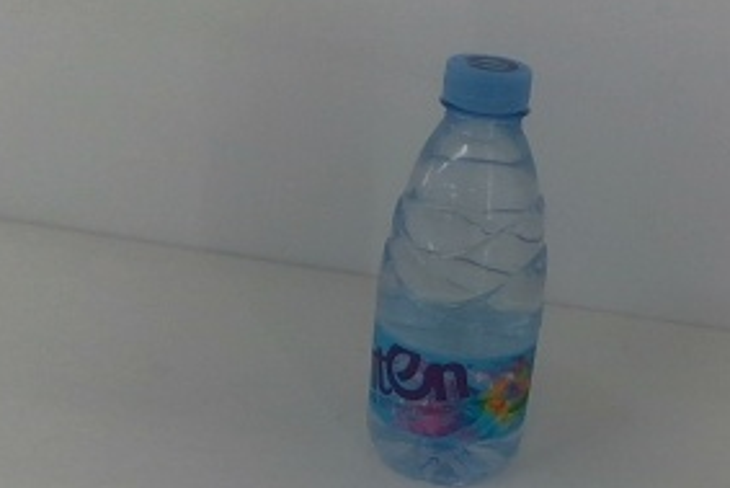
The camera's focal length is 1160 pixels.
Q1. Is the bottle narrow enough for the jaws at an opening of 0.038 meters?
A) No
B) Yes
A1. A

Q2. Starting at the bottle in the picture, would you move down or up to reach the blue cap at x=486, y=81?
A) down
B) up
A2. B

